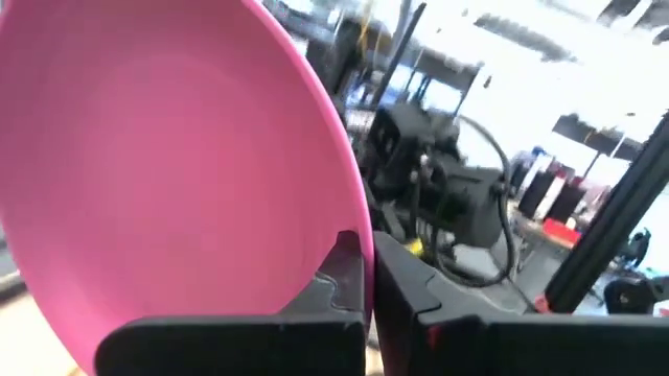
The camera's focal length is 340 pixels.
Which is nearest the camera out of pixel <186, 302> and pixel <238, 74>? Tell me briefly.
It's pixel <238, 74>.
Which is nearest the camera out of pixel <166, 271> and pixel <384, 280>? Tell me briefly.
It's pixel <384, 280>.
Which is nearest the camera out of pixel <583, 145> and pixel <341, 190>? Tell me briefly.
It's pixel <341, 190>.
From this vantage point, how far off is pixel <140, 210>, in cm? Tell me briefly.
I'd estimate 15.9 centimeters.
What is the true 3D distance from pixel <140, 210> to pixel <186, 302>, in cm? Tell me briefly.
Close to 4.9 centimeters.
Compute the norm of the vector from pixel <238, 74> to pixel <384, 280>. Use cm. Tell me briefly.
Just about 9.1 centimeters.
